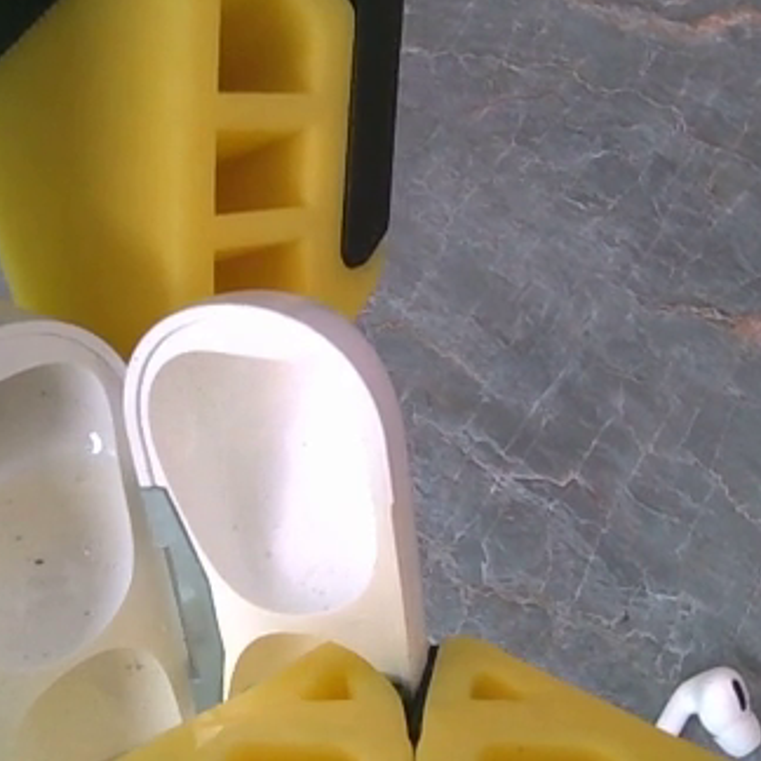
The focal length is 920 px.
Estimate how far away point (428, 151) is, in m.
0.328
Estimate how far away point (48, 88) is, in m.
0.096
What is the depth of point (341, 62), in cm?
8.8
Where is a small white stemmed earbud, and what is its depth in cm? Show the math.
Location: (712, 694)
Endpoints: (676, 692), (757, 721)
Apparent size = √((757 - 676)² + (721 - 692)²) = 86 px
Real size ≈ 2.1 cm
Distance = focal length × real size / apparent size = 920 × 2.1 / 86 = 22.5 cm
